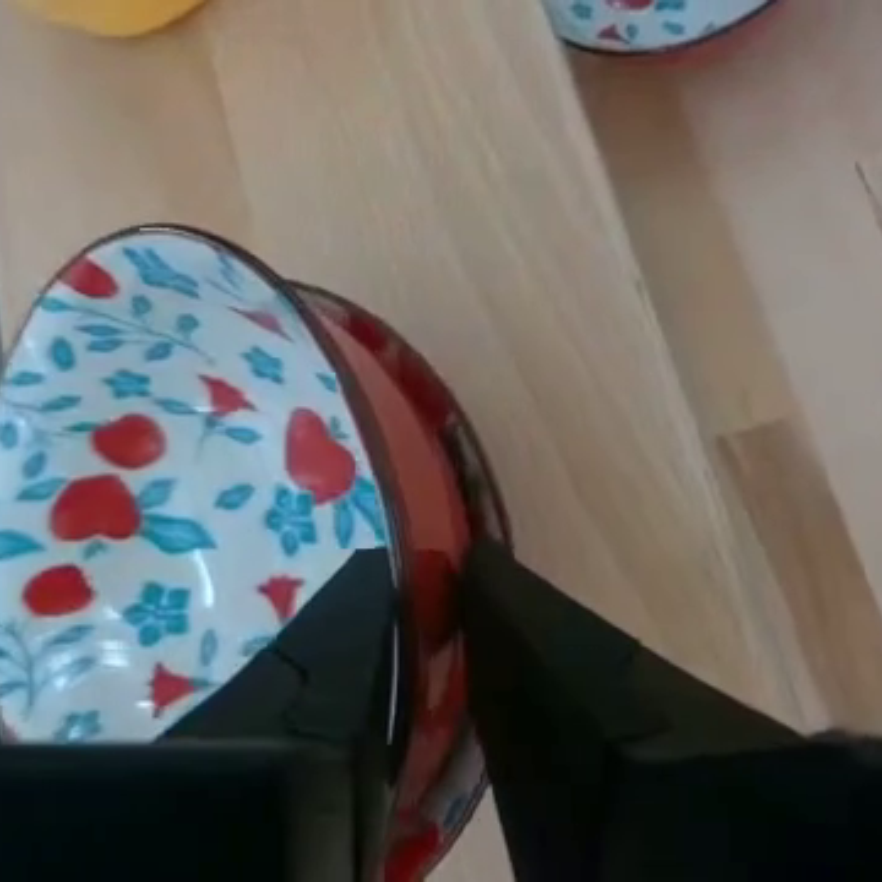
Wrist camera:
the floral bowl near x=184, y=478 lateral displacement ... 4.6 cm left.
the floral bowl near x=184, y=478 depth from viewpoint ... 16.1 cm.
